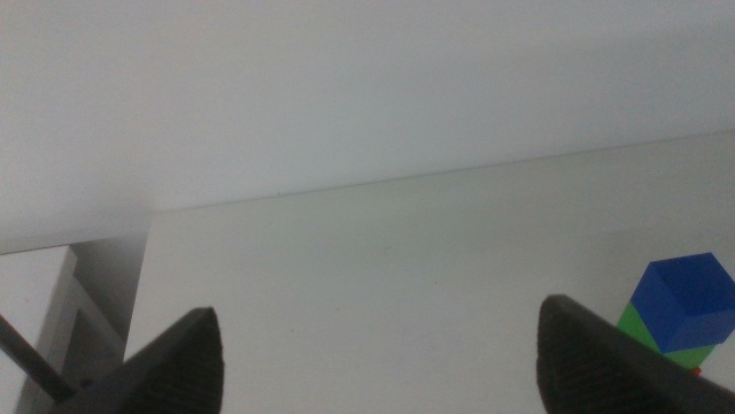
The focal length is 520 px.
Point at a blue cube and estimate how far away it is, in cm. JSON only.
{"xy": [687, 301], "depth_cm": 38.0}
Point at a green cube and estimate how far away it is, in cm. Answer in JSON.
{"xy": [633, 324], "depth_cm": 43.9}
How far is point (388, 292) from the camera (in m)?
0.577
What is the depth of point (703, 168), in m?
0.686
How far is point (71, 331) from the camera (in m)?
0.657
